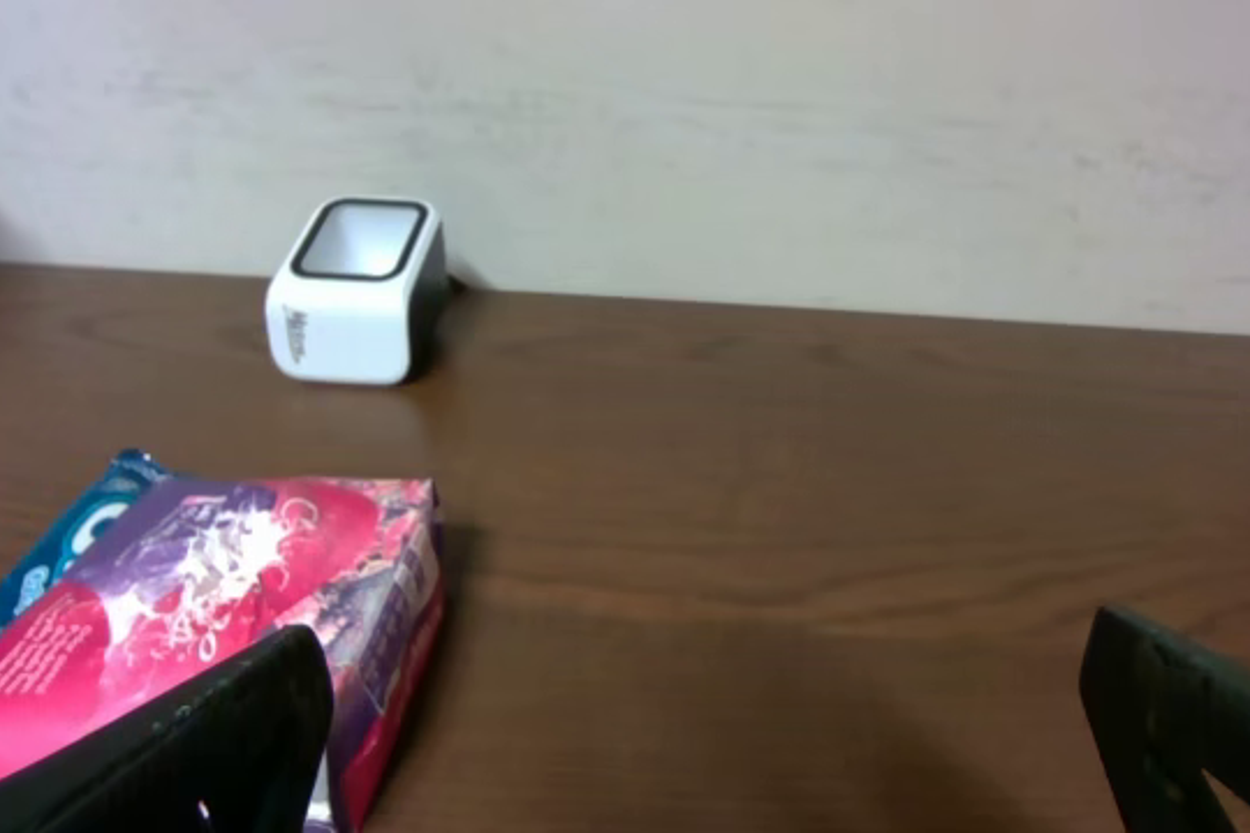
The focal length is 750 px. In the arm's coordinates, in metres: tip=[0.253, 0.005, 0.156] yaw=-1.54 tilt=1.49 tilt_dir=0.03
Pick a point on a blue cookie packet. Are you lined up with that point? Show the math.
Blue cookie packet: at (65, 531)
Spot straight below the gripper: below the image
Offset right in the image ≈ -0.254 m
Offset up in the image ≈ 0.177 m
Image right, in the arm's axes = (cos(yaw), sin(yaw)) = (cos(-1.54), sin(-1.54)) = (0.031, -1.000)
Image up, in the arm's axes = (-sin(yaw), cos(yaw)) = (1.000, 0.031)
Move = offset right * image right + offset up * image up = -0.254 * (0.031, -1.000) + 0.177 * (1.000, 0.031) = (0.169, 0.259) m
New position = tip + move = (0.253, 0.005) + (0.169, 0.259) = (0.422, 0.264) m
Distance to move = sqrt(0.169^2 + 0.259^2) = 0.309 m
Lined up (within 0.02 m)? 0.309 >= 0.02, so no
